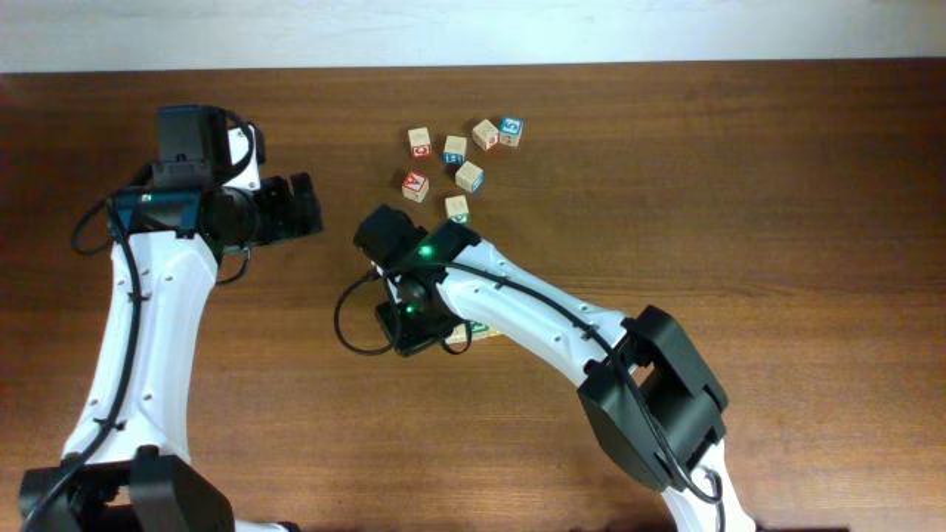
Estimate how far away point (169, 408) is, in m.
0.445
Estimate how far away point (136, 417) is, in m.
0.426
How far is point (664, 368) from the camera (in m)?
0.551
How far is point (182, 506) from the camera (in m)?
0.409
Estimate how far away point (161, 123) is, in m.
0.579
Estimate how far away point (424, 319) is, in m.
0.744
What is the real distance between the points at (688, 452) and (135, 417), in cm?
39.3
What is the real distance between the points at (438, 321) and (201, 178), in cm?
29.1
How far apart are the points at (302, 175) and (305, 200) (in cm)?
2.8
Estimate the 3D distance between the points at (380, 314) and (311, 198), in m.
0.156
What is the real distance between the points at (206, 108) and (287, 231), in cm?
15.3
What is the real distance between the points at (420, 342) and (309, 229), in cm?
17.9
